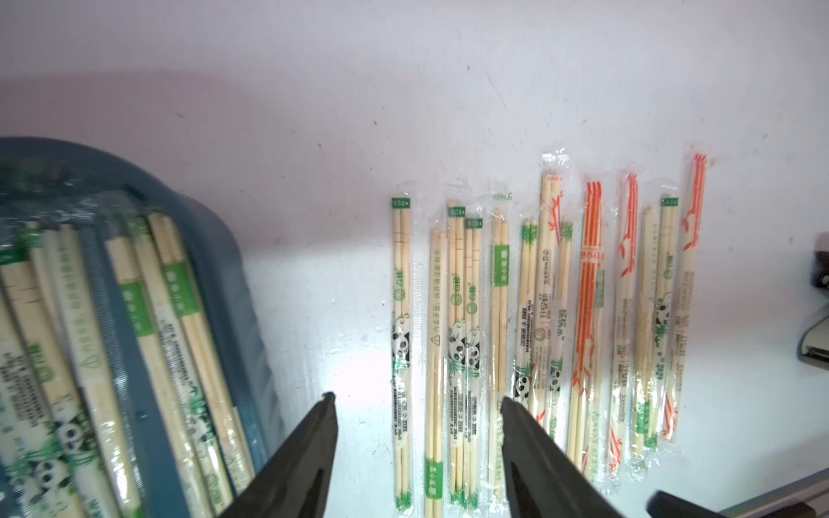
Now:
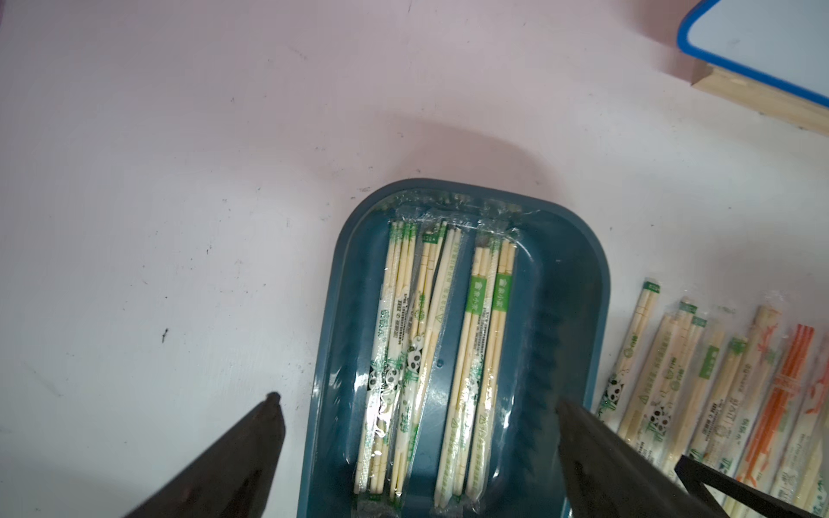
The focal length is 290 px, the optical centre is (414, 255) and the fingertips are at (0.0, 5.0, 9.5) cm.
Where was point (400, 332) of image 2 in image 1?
[29, 409]
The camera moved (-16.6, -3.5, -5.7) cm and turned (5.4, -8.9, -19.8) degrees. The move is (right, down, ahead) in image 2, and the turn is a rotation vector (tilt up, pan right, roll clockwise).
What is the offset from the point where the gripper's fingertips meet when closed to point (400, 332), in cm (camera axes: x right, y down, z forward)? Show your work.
Match in image 1: (29, 409)
Lens distortion: small
Corrected for the turn = (29, 409) rotated by (-5.4, 8.9, 19.8) degrees = (97, 299)
Parallax in x = 97 - 400 = -303 px
Pixels from centre = 97 - 414 = -317 px
Depth = (focal length × move right - pixels from centre × move ahead) / parallax = (290 × (-16.6) - (-317) × (-5.7)) / (-303) = (-4814 - 1806.9) / (-303) = -6620.9 / (-303) = 21.9 cm
Right of the camera ≈ -1.0 cm
Down from the camera ≈ 5.5 cm
Offset = (right, down, depth) - fingertips = (-1.0, 5.5, 21.9) - (0.0, 5.0, 9.5) = (-1.0, 0.5, 12.4) cm
Would closing now pinch that exact spot? no
